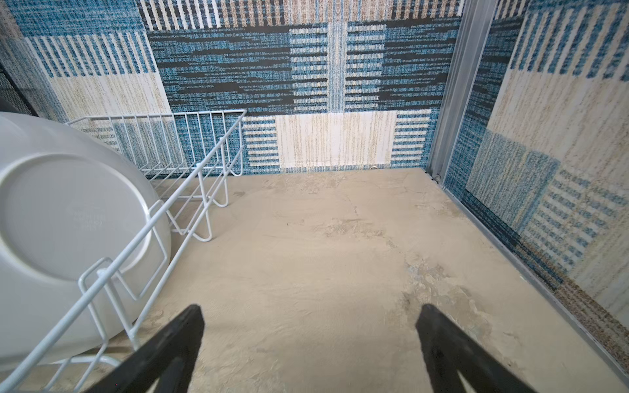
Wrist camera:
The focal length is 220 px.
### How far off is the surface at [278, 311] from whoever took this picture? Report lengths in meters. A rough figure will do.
0.23 m

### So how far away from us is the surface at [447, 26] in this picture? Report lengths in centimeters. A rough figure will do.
39 cm

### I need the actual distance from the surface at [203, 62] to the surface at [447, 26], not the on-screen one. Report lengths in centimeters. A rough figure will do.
45 cm

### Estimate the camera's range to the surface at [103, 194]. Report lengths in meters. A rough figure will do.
0.21 m

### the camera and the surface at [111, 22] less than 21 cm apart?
No

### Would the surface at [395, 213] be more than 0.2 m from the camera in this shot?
Yes

